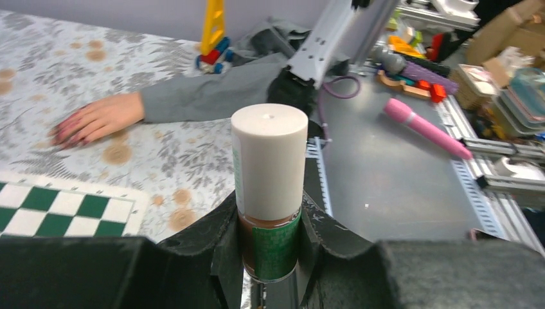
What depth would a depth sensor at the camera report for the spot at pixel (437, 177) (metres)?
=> 0.616 meters.
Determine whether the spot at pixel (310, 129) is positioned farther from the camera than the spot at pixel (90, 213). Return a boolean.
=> True
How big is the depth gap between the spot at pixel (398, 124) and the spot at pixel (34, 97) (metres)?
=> 0.182 meters.
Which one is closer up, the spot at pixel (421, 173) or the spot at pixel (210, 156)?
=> The spot at pixel (210, 156).
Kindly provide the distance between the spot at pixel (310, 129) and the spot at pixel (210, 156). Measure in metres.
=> 0.229 meters.
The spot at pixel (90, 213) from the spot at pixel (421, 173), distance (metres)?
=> 0.640 meters.
